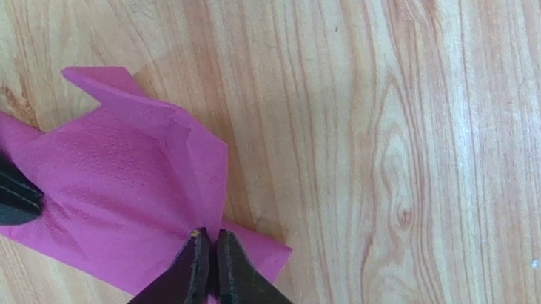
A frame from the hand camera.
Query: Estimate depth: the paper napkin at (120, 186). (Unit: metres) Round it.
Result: 0.16 metres
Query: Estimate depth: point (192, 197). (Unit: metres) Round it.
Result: 0.16 metres
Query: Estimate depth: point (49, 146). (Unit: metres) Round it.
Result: 0.17 metres
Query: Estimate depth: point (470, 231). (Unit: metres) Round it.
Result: 0.16 metres
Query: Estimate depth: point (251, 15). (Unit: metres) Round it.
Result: 0.15 metres
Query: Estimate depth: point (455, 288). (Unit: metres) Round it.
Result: 0.16 metres
